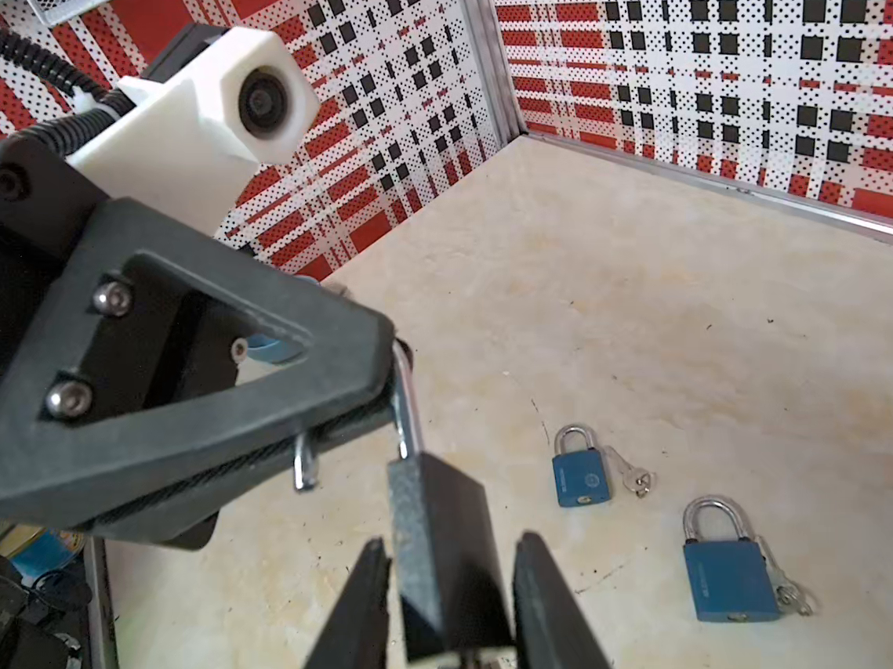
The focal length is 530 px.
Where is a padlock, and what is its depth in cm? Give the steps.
Position in the image: (725, 565)
Edges: (686, 569), (762, 553)
Apparent size = sqrt((762 - 686)**2 + (569 - 553)**2) = 78 px
True size ~ 4.6 cm
Distance = focal length * true size / apparent size = 530 * 4.6 / 78 = 31.3 cm
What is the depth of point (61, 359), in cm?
10.6
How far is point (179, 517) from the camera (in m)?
0.120
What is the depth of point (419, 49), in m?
0.770
